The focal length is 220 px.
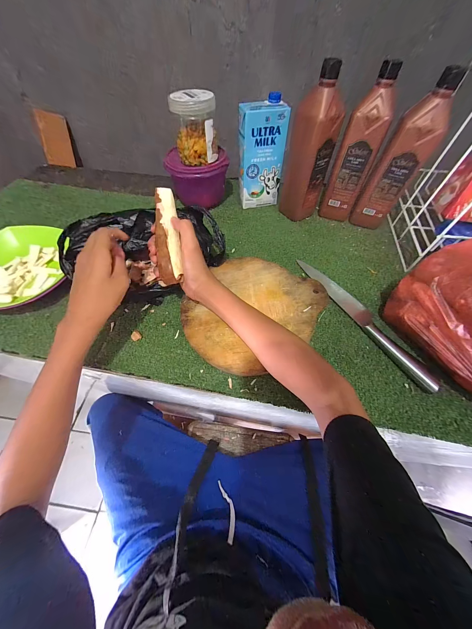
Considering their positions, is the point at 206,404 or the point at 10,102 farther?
the point at 10,102

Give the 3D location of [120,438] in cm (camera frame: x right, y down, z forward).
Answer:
(-26.4, 28.3, 50.5)

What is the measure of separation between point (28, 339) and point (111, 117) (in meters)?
1.43

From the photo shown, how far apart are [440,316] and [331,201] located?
1.170ft

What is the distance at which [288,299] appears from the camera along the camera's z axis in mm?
414

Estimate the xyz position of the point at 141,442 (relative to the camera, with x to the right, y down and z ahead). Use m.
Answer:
(-0.219, 0.297, 0.514)

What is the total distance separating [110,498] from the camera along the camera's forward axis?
0.45 meters

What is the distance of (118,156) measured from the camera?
1.33 meters

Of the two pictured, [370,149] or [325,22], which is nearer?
[370,149]

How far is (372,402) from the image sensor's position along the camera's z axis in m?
0.34

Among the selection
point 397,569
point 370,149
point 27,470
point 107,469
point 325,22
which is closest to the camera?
point 397,569

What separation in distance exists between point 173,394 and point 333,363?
1.770 ft

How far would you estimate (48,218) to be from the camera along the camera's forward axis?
584 mm

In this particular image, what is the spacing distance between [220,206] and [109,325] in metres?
0.41

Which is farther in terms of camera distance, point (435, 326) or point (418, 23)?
point (418, 23)

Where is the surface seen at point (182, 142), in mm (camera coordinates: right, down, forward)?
(-112, -361, 465)

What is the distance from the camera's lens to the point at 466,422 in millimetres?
328

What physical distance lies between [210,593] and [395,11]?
61.35 inches

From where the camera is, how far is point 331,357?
0.37 metres

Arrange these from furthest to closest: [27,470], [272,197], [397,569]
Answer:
[272,197] > [27,470] > [397,569]

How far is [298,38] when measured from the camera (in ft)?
2.82

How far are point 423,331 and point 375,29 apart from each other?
1125 mm

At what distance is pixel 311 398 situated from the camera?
28.8 cm
